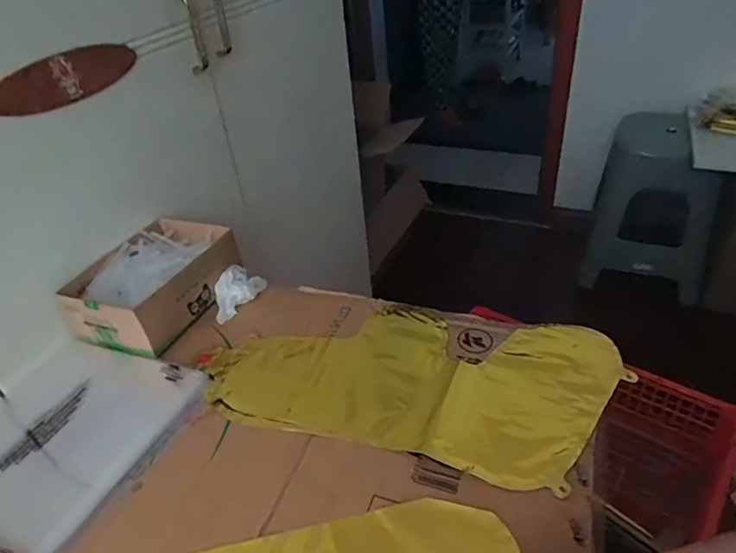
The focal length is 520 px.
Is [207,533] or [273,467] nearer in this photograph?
[207,533]

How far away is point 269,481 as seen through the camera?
1.488 feet

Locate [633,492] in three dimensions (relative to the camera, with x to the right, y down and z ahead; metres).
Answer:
(0.436, 0.354, 0.853)

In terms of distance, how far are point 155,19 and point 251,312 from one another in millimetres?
469

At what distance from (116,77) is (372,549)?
592 mm

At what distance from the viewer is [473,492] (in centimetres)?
43.0

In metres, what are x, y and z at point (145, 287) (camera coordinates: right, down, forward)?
(-0.258, 0.013, 0.603)

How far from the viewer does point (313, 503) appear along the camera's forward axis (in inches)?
17.10

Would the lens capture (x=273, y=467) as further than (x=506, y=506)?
Yes

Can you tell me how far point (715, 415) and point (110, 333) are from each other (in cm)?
87.4

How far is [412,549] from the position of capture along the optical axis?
0.398 metres

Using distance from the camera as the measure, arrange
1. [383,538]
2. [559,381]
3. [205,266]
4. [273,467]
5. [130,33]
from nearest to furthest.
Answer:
[383,538] → [273,467] → [559,381] → [205,266] → [130,33]

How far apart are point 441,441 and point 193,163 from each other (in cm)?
65.2

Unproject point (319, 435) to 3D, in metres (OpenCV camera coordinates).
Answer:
(-0.046, 0.149, 0.488)

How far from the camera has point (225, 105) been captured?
2.714 ft

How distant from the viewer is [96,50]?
0.604 meters

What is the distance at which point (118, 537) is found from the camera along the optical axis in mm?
422

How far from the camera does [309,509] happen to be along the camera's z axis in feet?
1.409

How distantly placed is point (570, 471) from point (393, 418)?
0.519 ft

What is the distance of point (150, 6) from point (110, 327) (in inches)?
18.96

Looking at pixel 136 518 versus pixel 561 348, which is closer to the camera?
pixel 136 518

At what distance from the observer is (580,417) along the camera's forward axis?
1.587 feet

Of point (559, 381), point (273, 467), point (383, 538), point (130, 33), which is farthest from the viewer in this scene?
point (130, 33)
